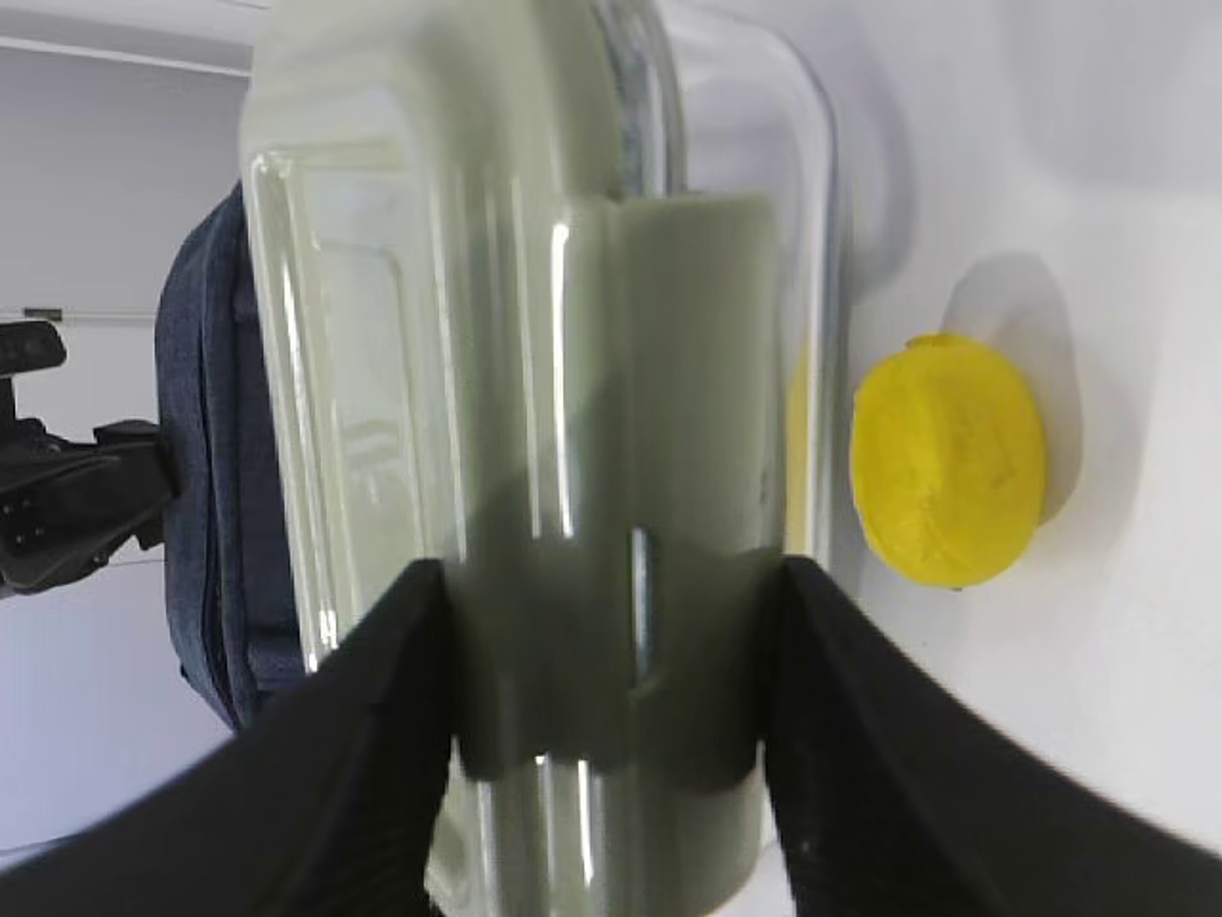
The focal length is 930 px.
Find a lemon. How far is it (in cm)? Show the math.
Position in the image: (948, 459)
Endpoints: (948, 335), (948, 585)
Span in pixels = 585 - 335 = 250 px
True span ≈ 6.8 cm
Distance = focal length × true span / span in pixels = 930 × 6.8 / 250 = 25.3 cm
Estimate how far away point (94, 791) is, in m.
1.413
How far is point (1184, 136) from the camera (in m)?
0.229
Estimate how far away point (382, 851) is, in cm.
7.8
